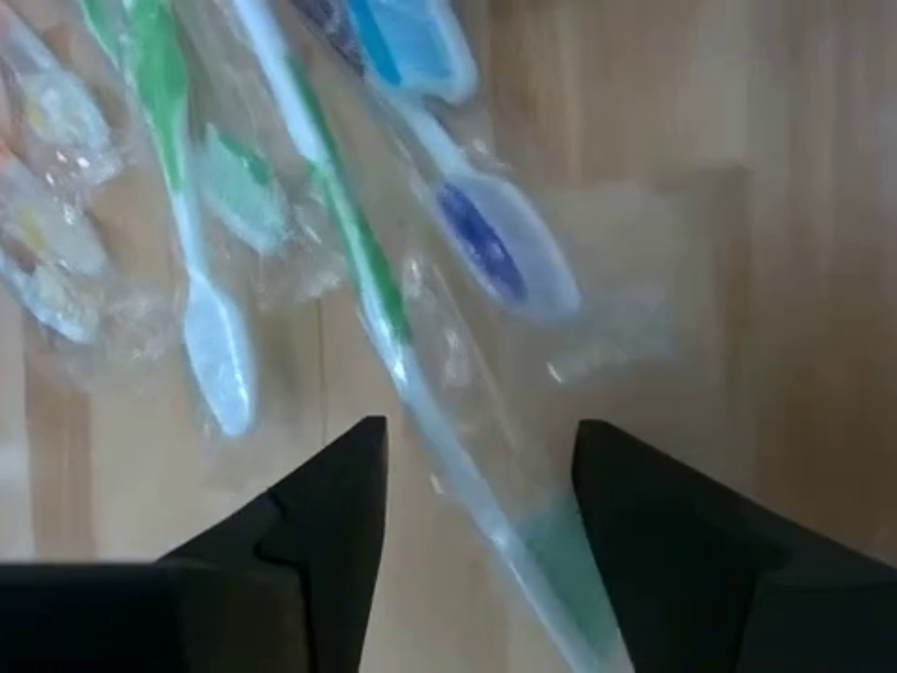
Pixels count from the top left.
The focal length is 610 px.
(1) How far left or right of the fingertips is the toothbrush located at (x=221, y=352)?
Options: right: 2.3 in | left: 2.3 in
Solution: left: 2.3 in
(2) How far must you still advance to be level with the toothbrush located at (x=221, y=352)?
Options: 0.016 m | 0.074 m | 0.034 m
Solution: 0.034 m
